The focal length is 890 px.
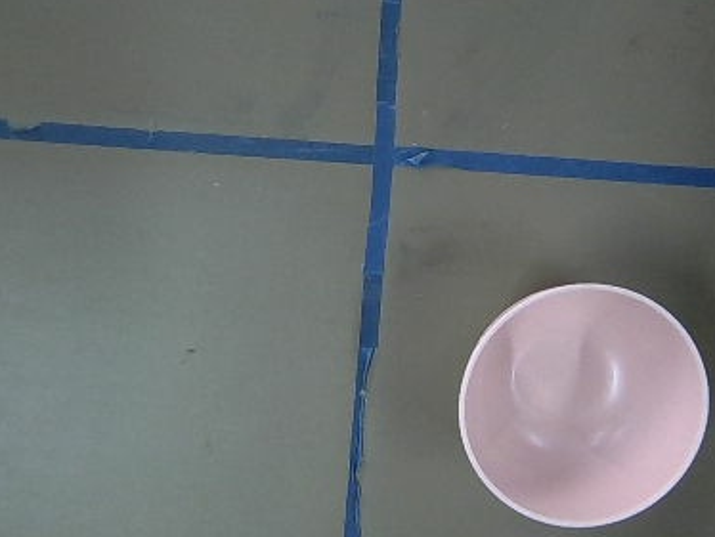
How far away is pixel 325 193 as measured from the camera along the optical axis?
0.457m

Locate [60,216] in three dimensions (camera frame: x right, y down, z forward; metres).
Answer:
(-0.151, -0.026, 0.460)

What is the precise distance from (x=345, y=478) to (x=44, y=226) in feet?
0.672

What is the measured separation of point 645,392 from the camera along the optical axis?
1.479ft

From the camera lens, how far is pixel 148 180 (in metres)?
0.457

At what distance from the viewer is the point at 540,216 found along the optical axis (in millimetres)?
459

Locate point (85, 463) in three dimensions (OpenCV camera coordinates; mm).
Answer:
(-145, 104, 479)

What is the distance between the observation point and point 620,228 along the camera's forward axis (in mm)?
459

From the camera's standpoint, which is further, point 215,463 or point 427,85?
point 215,463

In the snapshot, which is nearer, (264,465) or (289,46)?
(289,46)

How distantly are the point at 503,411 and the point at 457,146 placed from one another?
14.1cm

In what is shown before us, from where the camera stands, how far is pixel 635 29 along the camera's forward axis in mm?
443

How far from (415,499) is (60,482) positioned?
7.51 inches

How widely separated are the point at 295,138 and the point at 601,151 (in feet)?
0.516

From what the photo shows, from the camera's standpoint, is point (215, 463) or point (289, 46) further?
point (215, 463)

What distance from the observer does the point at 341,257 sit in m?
0.462

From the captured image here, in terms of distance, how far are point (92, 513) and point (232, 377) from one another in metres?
0.107

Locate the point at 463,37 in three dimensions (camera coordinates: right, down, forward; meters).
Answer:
(0.053, -0.116, 0.445)

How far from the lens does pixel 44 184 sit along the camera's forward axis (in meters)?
0.457

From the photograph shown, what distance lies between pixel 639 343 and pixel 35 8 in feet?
1.128

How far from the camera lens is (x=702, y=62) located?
0.445 meters
